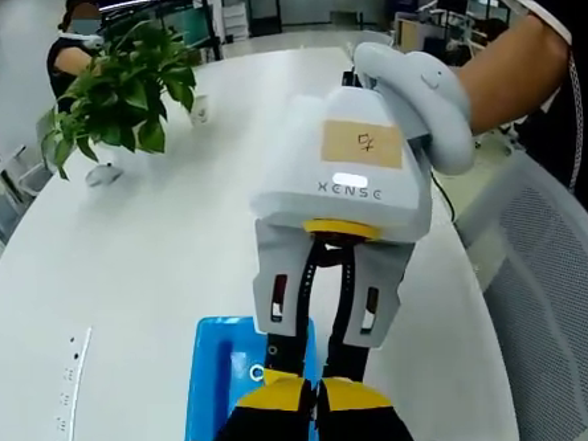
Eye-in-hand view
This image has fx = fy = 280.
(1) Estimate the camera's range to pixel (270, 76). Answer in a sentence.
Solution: Pixel (270, 76) appears at a camera distance of 1.027 meters.
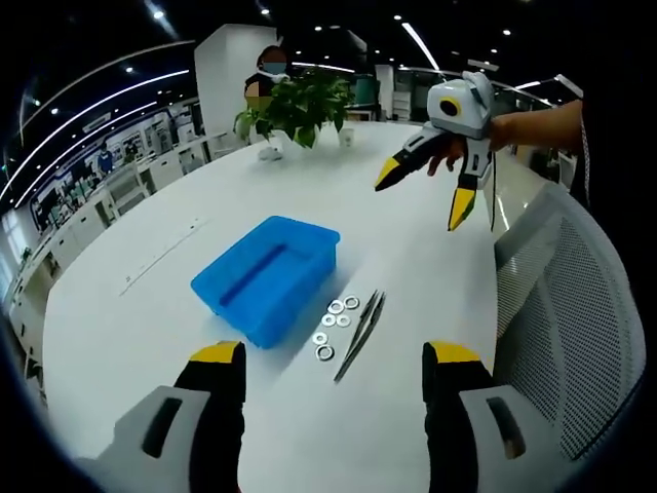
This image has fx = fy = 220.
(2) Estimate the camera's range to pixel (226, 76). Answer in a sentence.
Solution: Pixel (226, 76) appears at a camera distance of 2.076 meters.
